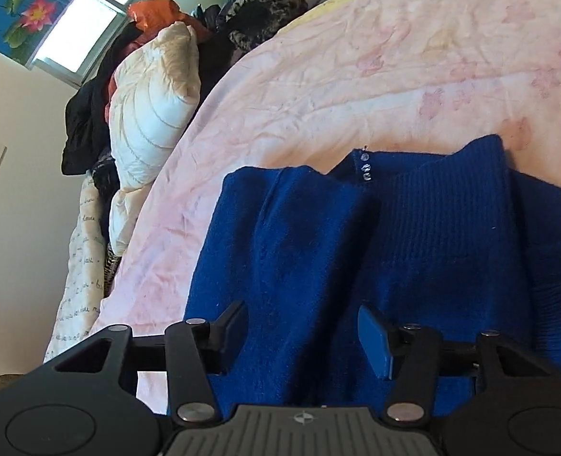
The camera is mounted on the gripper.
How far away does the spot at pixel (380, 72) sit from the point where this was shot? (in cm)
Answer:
About 26.5 centimeters from the camera.
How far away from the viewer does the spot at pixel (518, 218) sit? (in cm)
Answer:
The camera is 13.6 centimeters from the spot at pixel (518, 218).
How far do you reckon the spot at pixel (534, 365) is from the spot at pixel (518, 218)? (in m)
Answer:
Straight line: 0.095 meters.
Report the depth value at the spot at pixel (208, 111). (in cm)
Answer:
It's about 53.8 centimeters away.
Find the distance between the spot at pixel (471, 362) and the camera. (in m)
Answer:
That's 0.076 meters.
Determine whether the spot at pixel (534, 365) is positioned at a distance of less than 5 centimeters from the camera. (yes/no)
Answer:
no
